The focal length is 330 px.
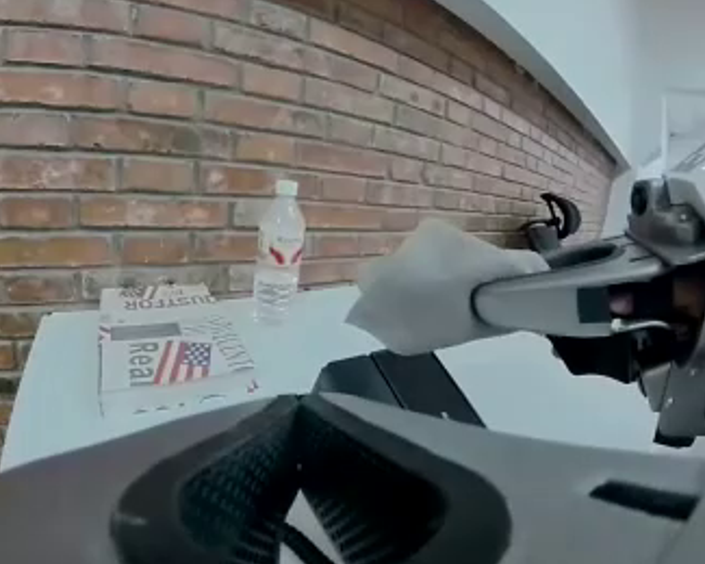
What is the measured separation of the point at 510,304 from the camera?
18.4cm

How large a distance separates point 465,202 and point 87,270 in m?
0.938

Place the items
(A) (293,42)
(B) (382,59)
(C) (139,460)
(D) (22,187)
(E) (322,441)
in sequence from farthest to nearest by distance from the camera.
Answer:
(B) (382,59)
(A) (293,42)
(D) (22,187)
(E) (322,441)
(C) (139,460)

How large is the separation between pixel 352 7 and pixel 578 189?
5.553 ft

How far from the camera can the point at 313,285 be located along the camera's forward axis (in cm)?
68.6

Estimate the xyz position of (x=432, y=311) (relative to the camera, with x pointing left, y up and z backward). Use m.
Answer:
(-0.052, -0.019, -0.216)

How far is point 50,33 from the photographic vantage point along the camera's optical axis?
24.8 centimetres

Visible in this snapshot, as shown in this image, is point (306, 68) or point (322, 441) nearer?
point (322, 441)

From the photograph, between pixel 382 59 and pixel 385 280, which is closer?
pixel 385 280

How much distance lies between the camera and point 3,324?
0.332 m

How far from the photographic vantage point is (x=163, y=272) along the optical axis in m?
0.477

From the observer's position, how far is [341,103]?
0.580m

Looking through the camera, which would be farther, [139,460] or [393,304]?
[393,304]

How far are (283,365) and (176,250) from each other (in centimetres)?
25.8

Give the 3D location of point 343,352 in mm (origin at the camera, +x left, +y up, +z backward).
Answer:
(11, -103, -482)

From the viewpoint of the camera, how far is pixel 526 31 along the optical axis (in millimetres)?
696

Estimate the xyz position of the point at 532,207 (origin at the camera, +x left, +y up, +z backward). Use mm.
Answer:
(-744, 286, -1275)

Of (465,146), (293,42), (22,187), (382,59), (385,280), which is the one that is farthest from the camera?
(465,146)

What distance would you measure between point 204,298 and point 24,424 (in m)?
0.297

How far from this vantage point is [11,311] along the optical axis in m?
0.337

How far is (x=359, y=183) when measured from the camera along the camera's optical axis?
673 millimetres

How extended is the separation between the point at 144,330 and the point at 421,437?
15.04 inches

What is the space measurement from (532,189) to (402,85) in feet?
2.744
